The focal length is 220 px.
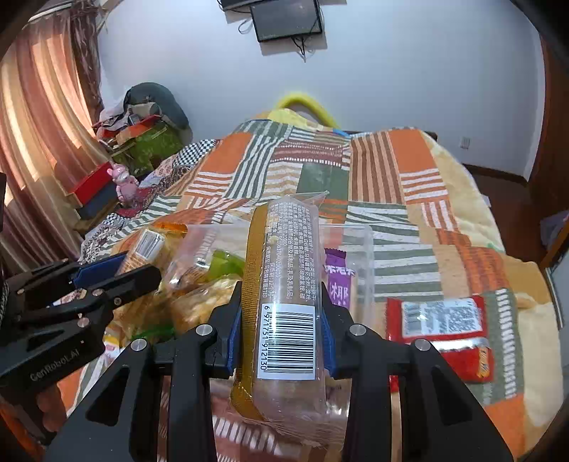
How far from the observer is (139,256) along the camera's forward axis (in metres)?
0.14

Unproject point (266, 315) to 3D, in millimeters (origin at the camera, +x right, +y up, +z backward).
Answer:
(-4, -32, -85)

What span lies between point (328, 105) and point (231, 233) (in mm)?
1298

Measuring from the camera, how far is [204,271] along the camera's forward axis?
0.24 meters

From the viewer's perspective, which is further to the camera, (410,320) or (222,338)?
(410,320)

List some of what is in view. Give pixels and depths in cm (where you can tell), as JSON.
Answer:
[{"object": "pink toy", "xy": [125, 181], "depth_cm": 84.8}, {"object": "clear box", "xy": [359, 249]}, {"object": "purple packet", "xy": [340, 288], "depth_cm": 16.0}, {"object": "red snack packet", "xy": [441, 320], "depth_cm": 14.2}, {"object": "long gold biscuit pack", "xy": [285, 277], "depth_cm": 9.4}]

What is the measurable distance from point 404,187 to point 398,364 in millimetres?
449

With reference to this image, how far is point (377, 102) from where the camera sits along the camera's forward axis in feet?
3.70

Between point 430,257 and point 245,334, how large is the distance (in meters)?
0.23

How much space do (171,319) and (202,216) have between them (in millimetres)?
229

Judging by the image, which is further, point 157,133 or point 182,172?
point 157,133

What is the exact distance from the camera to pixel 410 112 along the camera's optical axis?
1.10m

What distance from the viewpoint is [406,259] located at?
8.85 inches

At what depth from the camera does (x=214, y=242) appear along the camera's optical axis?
335 mm

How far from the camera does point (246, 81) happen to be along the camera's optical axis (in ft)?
3.95

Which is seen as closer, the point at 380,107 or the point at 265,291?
the point at 265,291

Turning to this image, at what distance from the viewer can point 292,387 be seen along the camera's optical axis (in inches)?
2.75

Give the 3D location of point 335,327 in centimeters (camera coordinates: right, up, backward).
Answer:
(2.3, -3.6, -8.0)
